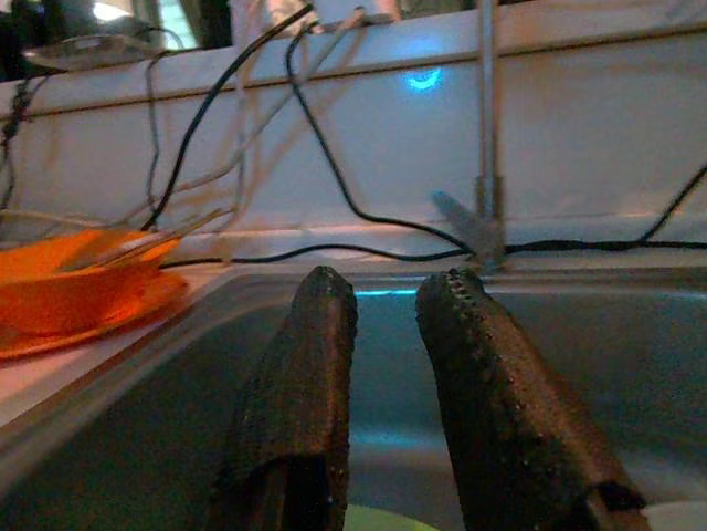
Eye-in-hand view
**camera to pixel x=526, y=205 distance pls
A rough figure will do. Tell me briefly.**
Approximately 436 mm.

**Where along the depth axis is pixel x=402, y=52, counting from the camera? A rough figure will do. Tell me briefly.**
Pixel x=402, y=52 sits about 410 mm away.

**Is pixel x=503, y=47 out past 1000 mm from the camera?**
Nope

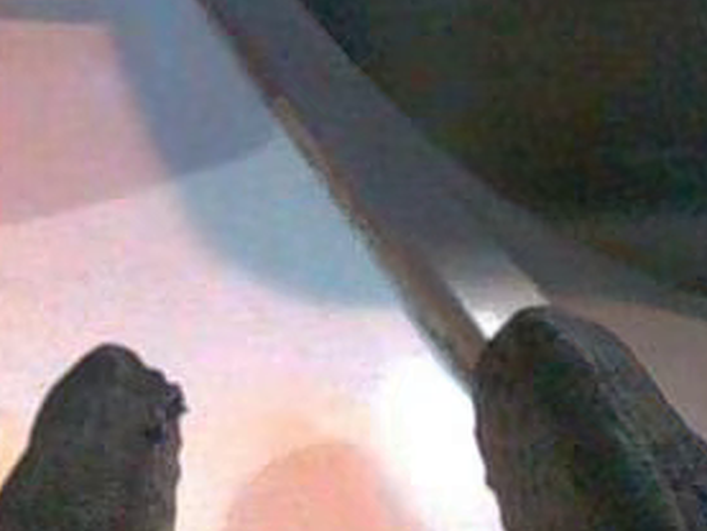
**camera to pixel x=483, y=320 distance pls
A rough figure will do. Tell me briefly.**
Approximately 165 mm.

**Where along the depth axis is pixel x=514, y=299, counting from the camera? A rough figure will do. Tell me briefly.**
Pixel x=514, y=299 sits about 171 mm away.

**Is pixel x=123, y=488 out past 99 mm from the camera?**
Nope

